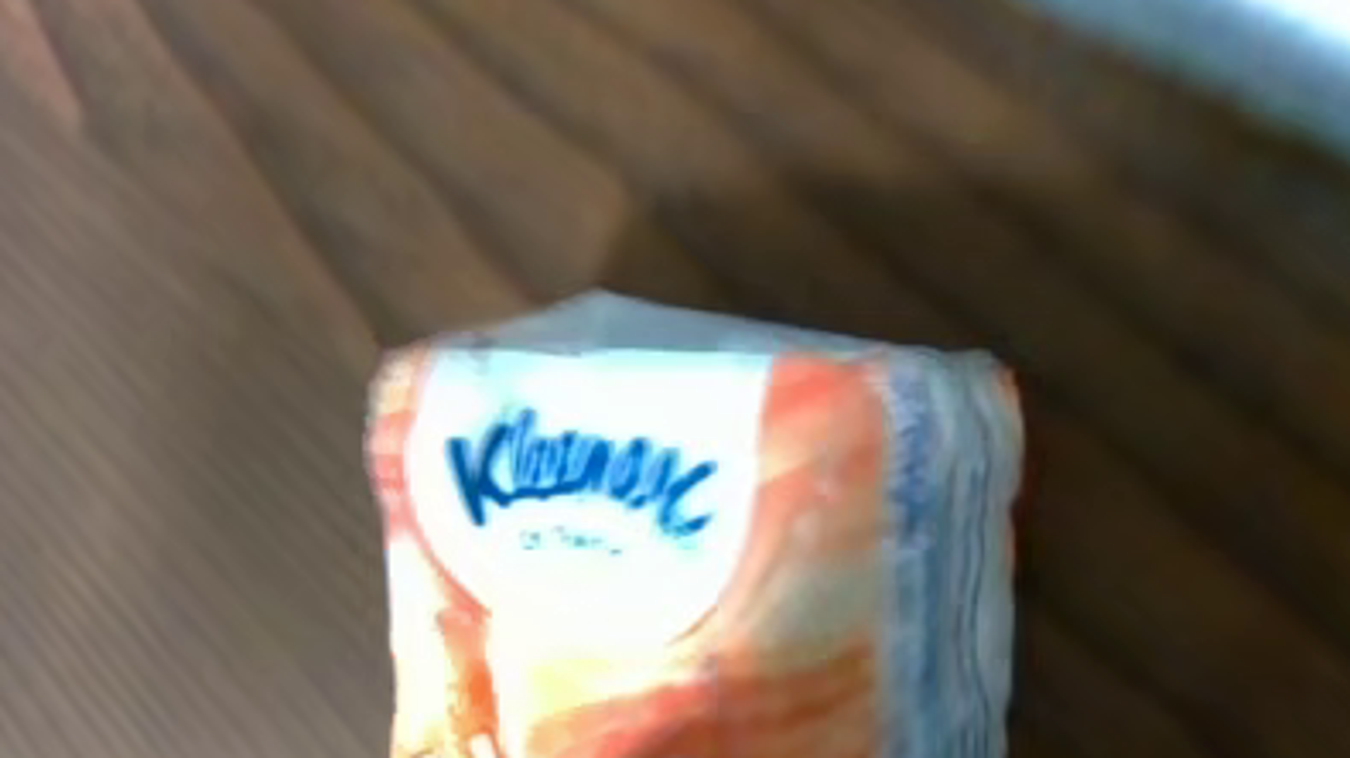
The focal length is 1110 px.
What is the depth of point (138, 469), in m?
0.156
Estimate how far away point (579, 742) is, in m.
0.089
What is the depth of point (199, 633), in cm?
15.0
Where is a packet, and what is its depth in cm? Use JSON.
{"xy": [695, 493], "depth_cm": 8.4}
